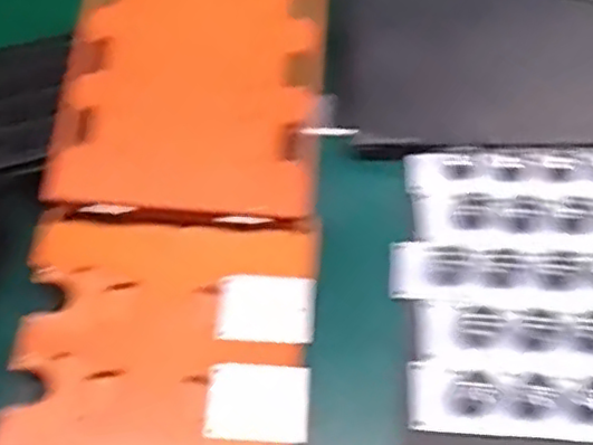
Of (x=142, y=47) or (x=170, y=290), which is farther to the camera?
(x=142, y=47)

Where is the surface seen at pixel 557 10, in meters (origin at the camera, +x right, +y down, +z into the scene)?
(0.207, -0.166, 0.626)

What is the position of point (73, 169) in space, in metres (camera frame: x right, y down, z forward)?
(-0.142, -0.033, 0.457)

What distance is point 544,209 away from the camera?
49.6 centimetres

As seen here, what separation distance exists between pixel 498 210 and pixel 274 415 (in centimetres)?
21.5

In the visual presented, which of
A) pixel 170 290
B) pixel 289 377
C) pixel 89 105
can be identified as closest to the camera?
pixel 289 377

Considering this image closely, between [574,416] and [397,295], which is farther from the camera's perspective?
[397,295]

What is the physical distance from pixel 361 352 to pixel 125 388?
159 mm

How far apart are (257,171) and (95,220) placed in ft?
0.35

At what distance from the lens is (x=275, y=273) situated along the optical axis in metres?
0.44

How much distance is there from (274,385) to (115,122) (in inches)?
8.01

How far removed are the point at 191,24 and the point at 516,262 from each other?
0.888ft

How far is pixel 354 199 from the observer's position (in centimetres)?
51.6

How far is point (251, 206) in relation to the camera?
0.46m

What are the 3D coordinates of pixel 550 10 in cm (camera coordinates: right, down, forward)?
(20.1, -16.6, 62.6)

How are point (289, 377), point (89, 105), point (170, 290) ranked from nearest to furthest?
point (289, 377), point (170, 290), point (89, 105)

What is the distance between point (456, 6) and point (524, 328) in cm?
28.8

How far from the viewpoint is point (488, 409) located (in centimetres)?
42.3

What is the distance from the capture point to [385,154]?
0.53 metres

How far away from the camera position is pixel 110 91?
1.598ft

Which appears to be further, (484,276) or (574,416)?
(484,276)

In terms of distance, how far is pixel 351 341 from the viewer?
18.79 inches

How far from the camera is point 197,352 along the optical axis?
41.0 cm
